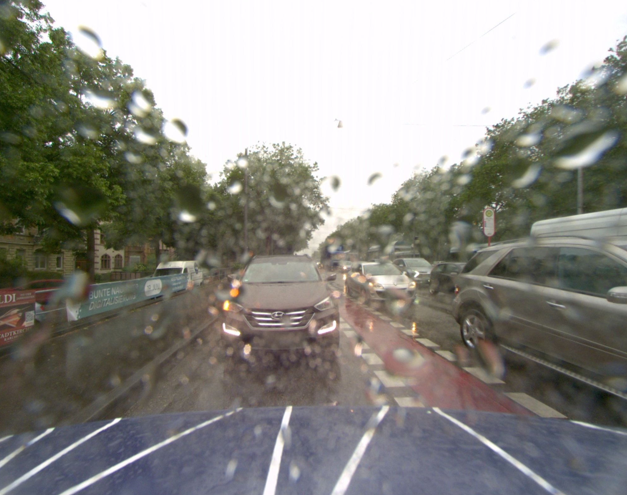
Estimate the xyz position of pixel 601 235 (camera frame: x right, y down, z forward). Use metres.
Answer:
(5.53, -0.22, 6.09)

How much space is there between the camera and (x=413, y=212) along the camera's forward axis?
189 feet

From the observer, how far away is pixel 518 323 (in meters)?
3.77

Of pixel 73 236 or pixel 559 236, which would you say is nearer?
pixel 559 236

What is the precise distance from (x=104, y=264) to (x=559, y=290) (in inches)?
1909

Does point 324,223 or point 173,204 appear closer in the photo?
point 173,204

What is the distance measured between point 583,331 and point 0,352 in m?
7.63

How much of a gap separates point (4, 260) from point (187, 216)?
539 inches

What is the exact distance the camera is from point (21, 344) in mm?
4354

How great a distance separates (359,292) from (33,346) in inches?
353

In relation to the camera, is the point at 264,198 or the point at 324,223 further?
the point at 324,223

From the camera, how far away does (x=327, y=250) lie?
44.6 m

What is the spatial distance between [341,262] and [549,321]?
35.2 m

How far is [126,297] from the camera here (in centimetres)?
766

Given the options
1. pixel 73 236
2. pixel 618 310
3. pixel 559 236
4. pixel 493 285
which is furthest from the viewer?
pixel 73 236

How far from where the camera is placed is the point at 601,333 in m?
2.68

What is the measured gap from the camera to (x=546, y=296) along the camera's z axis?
3.43 meters

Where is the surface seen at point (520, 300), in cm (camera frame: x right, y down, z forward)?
(258, 67, 381)

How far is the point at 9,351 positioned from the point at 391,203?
77406mm

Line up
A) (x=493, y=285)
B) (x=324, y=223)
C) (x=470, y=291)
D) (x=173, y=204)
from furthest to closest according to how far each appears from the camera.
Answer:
(x=324, y=223), (x=173, y=204), (x=470, y=291), (x=493, y=285)

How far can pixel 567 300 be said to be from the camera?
3.25 meters

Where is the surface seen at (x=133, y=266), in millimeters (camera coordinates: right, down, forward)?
(-29055, 3047, 43356)

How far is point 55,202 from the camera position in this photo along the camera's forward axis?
11371 mm
